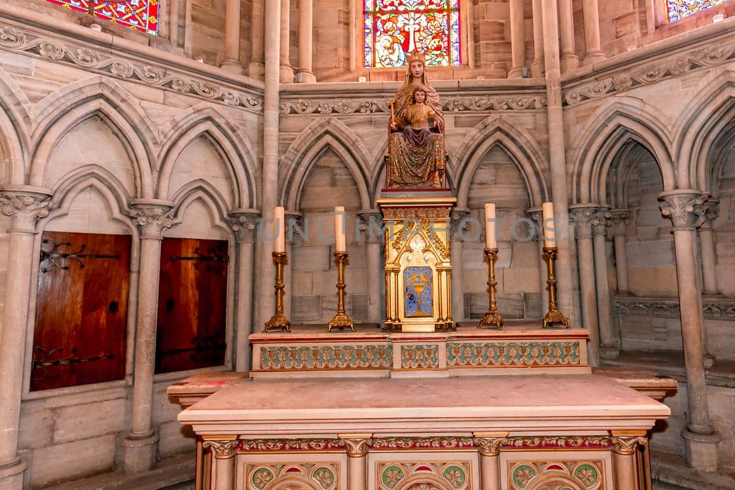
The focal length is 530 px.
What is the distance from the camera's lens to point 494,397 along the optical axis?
398 cm

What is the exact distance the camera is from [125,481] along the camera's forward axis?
613cm

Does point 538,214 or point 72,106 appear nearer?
point 72,106

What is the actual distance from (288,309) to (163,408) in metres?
1.99

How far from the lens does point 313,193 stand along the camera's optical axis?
797 centimetres

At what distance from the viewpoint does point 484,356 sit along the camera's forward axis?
4927mm

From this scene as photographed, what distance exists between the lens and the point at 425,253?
522 centimetres

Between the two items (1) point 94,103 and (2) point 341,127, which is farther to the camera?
(2) point 341,127

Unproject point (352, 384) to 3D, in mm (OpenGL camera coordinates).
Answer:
(-119, -1205, -4709)

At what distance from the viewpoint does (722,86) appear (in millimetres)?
5653

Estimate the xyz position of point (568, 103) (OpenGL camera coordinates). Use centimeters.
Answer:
(281, 199, -720)

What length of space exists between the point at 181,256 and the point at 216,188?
103cm

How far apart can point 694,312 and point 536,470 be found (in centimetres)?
337

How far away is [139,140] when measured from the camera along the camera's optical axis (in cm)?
661

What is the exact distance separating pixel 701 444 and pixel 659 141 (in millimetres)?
3520

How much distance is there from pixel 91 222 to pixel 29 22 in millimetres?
2216

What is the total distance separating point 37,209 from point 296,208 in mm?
3037

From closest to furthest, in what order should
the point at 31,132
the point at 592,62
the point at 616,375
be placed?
the point at 616,375, the point at 31,132, the point at 592,62

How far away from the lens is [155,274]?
667 centimetres

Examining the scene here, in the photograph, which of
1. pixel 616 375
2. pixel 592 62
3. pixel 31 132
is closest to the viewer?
pixel 616 375

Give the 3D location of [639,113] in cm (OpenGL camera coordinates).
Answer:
(339, 164, -636)

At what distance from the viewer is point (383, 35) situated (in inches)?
346

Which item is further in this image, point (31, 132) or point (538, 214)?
point (538, 214)
